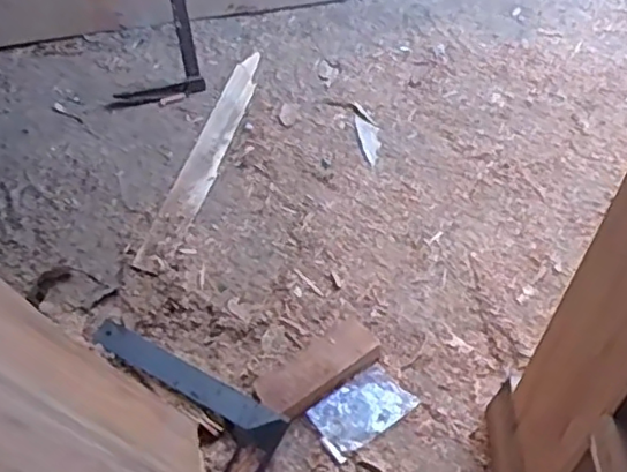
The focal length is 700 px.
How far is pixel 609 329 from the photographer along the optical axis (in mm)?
596

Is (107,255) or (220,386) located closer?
(220,386)

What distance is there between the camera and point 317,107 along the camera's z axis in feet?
4.256

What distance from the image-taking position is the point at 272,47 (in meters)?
1.452

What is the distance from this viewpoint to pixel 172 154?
1246 mm

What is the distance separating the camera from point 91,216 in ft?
3.880

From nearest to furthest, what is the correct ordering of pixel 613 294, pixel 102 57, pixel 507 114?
1. pixel 613 294
2. pixel 507 114
3. pixel 102 57

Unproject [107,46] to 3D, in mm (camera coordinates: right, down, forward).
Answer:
(-430, -395, 1447)

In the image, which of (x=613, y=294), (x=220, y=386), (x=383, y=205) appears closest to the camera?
(x=613, y=294)

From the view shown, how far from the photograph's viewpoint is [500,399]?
2.949 feet

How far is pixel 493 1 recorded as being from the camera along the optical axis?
1525 millimetres

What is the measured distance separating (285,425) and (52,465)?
1.209 ft

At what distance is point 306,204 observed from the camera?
3.830ft

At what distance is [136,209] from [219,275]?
0.195 meters

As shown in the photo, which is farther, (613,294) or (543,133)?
(543,133)

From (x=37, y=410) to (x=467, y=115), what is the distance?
3.042ft

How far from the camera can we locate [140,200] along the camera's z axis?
1.170 metres

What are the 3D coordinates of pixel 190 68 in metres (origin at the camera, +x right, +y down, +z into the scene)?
(-0.236, -0.322, 1.334)

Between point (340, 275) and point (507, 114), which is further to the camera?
point (507, 114)

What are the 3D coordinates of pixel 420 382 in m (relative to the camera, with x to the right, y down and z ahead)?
(0.147, 0.201, 0.979)

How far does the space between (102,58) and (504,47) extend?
0.829m

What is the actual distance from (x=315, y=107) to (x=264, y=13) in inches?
12.84

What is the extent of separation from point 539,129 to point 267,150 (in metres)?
0.502
